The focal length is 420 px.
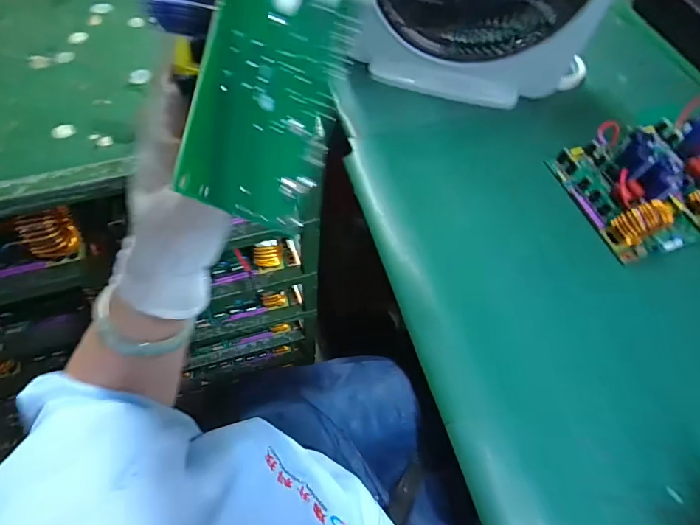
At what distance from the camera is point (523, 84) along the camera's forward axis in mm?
702

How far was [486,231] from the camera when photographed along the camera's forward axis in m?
0.62

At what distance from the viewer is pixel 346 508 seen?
0.944ft

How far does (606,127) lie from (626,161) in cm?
6.0

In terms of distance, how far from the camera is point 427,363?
0.53m

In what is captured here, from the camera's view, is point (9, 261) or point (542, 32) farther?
point (542, 32)

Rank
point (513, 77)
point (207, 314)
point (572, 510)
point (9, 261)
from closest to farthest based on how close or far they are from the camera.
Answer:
point (9, 261) → point (572, 510) → point (207, 314) → point (513, 77)

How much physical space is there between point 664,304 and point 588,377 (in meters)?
0.20

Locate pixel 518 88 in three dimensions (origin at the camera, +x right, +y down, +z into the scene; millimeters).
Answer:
(276, -287, 708)

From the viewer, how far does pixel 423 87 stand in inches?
29.79

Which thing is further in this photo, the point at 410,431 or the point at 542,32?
the point at 542,32

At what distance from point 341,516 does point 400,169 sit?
0.49m

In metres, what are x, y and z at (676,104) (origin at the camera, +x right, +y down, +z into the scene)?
(0.528, -0.257, 0.715)

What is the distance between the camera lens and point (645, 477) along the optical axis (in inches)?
19.71

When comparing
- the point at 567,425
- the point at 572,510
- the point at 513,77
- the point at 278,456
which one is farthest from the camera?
the point at 513,77

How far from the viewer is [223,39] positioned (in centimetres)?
13.0

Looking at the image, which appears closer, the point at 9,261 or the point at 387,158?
the point at 9,261

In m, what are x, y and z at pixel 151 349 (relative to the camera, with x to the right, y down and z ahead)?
(-0.146, 0.064, 0.296)

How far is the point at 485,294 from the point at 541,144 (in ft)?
0.88

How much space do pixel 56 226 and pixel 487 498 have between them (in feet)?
1.72

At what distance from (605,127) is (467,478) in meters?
0.53

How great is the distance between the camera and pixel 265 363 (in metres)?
0.85

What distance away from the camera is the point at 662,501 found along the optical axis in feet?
1.57
